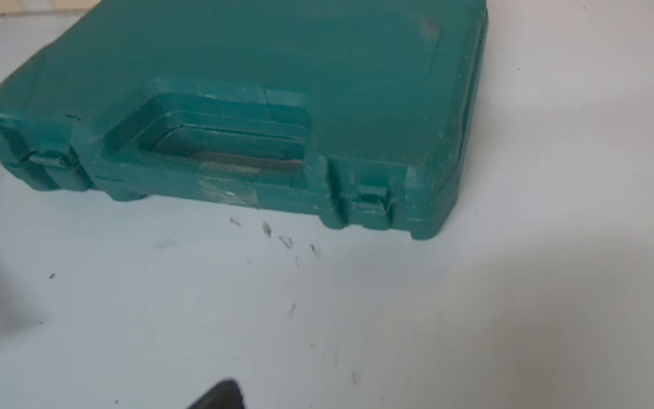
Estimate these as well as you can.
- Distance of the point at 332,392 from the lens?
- Approximately 9.3 inches.
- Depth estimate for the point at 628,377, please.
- Roughly 8.0 inches from the viewpoint.
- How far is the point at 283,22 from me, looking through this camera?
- 12.1 inches from the camera.
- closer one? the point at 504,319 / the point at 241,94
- Looks like the point at 504,319.
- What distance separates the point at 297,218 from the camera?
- Depth: 11.6 inches.
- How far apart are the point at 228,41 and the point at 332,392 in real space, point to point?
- Somewhere around 7.5 inches.
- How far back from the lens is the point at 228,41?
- Its depth is about 12.0 inches.
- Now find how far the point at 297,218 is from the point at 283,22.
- Just about 4.4 inches.
